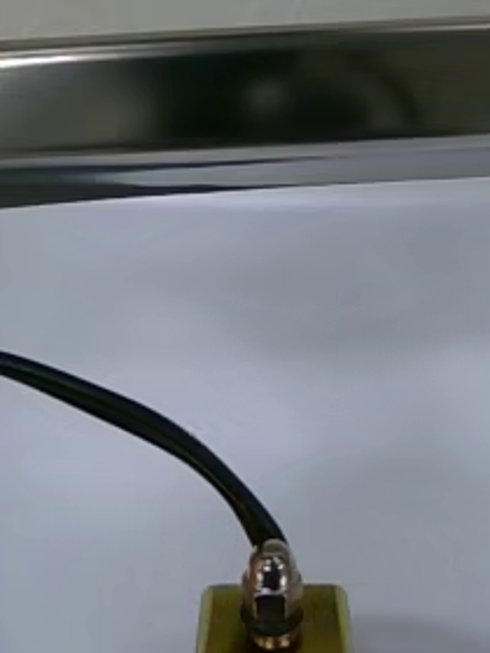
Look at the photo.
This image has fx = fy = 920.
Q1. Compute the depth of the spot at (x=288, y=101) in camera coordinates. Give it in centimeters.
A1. 9.1

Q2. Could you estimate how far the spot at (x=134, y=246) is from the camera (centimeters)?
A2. 12.5

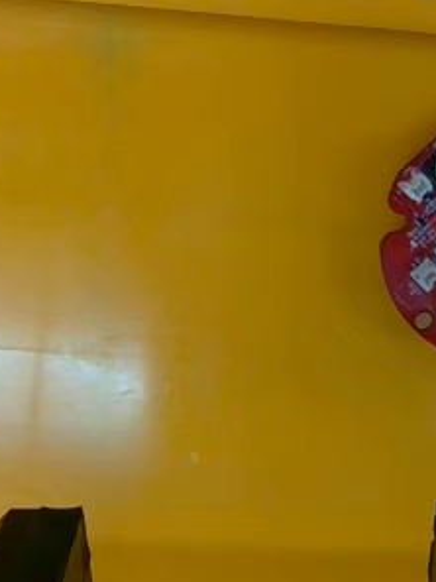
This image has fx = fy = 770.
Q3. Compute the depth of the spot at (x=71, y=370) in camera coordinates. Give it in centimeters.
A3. 29.2

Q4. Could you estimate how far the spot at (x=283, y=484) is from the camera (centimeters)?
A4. 32.0

